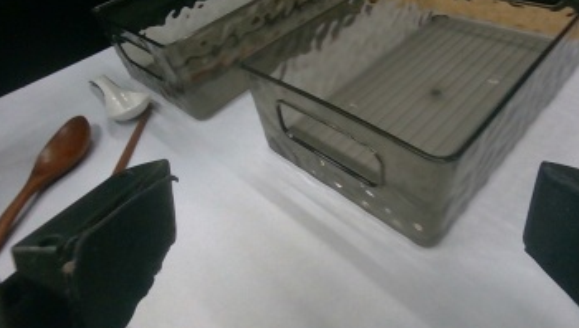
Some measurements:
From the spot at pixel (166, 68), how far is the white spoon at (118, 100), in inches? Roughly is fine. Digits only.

3

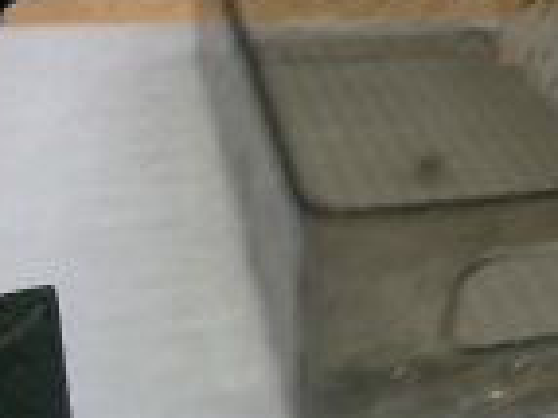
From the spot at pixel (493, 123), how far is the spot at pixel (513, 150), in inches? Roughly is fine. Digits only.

1

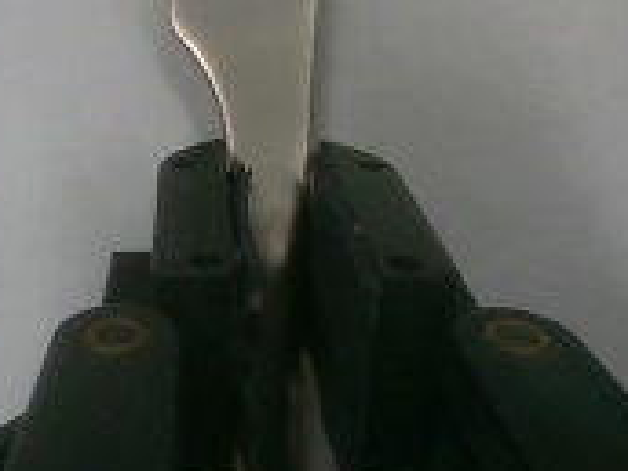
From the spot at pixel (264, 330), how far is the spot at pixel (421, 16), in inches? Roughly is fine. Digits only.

2

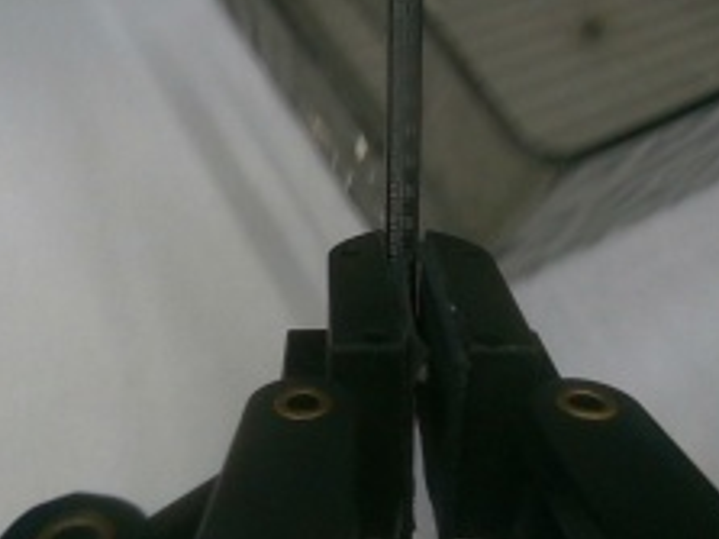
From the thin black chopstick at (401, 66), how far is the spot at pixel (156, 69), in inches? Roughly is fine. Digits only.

6

